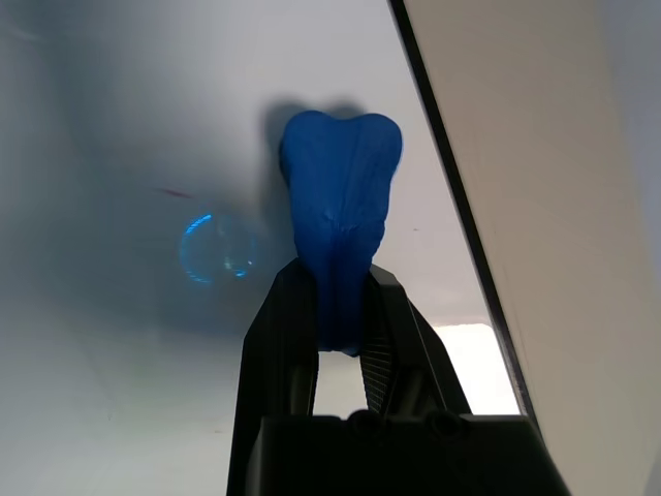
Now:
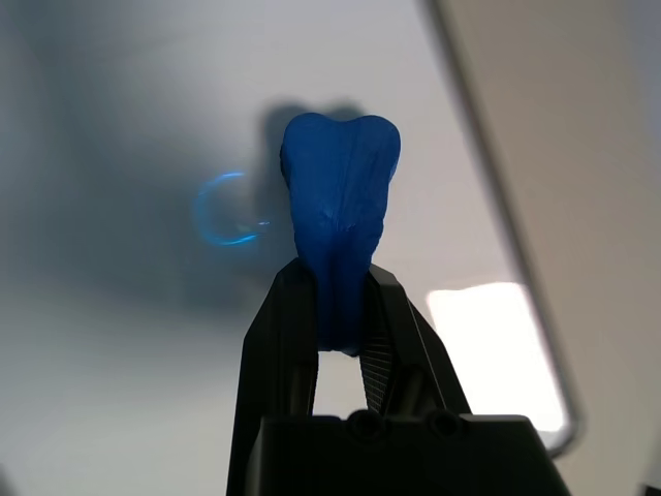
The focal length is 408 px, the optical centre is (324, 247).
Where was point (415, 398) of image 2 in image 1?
on the gripper
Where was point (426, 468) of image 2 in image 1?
on the gripper
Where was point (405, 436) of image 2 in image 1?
on the gripper
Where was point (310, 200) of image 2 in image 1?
moved
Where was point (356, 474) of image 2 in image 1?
on the gripper
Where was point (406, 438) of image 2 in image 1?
on the gripper
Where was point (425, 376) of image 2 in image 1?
on the gripper
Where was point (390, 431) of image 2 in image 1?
on the gripper
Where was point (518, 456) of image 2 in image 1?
on the gripper
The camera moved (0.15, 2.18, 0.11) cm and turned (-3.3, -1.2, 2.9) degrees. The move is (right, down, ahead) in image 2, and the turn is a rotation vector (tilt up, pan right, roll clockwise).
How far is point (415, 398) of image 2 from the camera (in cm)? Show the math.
In image 1: it moves with the camera, so can't triangulate
Depth by eye ≈ 8.8 cm
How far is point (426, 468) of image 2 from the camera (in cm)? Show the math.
In image 1: it moves with the camera, so can't triangulate
Depth by eye ≈ 5.9 cm
